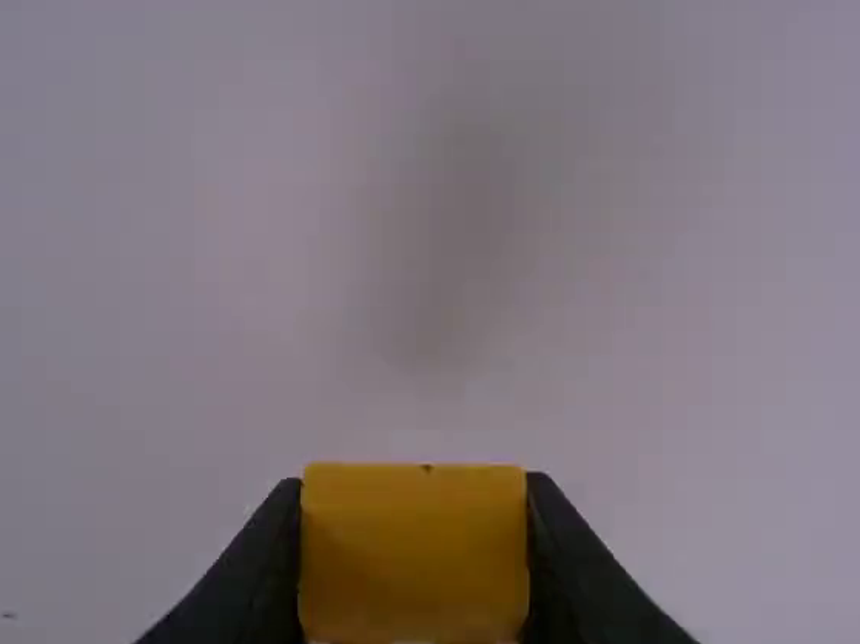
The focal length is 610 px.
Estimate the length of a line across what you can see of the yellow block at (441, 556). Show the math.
Actual size ≈ 3.0 cm
Opposite edges: (301, 555), (526, 557)
Size in the image = √((526 - 301)² + (557 - 555)²) = 225 px
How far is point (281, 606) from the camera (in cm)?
7.3
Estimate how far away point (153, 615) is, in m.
0.22
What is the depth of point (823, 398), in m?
0.20
